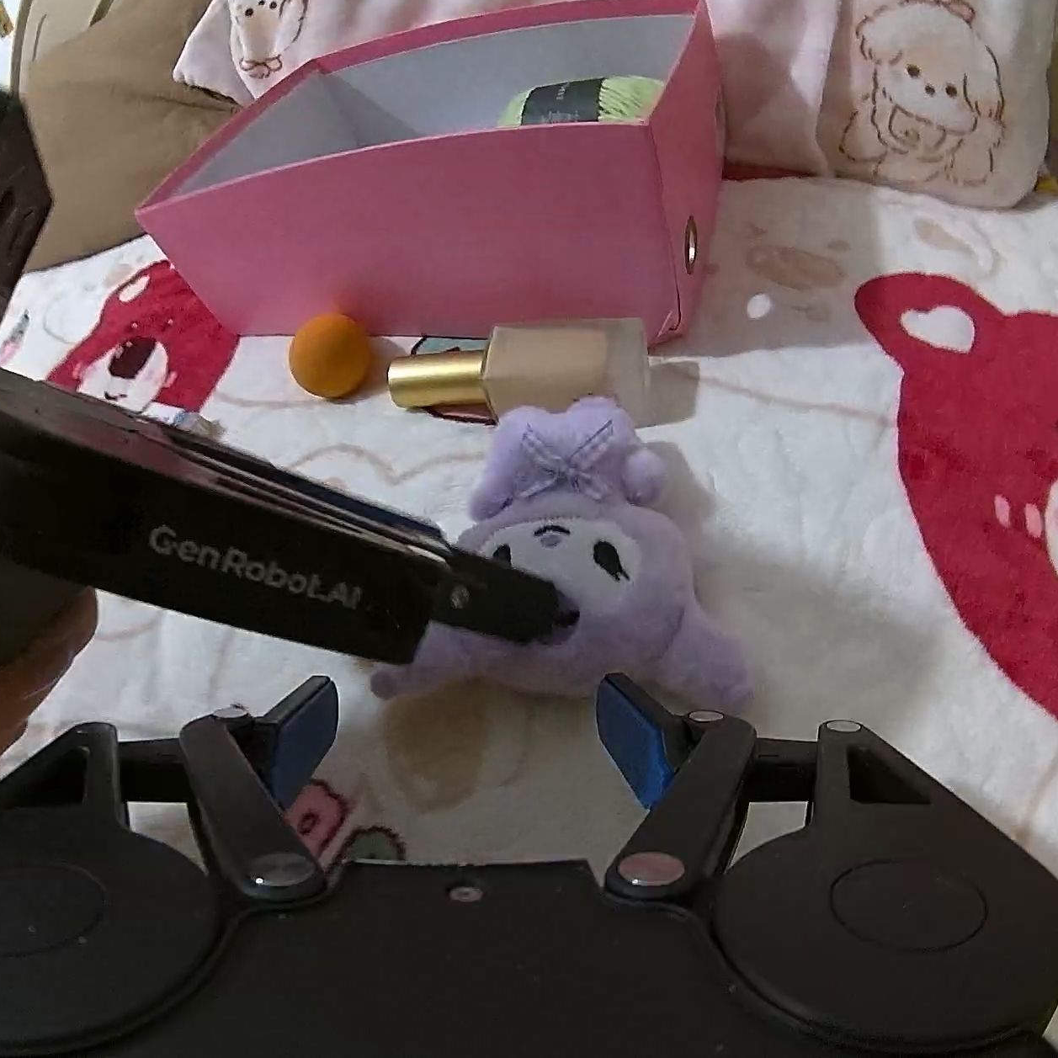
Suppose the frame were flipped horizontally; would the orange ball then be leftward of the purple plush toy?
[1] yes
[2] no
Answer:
2
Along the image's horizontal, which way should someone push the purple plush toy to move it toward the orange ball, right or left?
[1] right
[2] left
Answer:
2
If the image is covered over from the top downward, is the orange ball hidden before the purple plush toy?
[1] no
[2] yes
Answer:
2
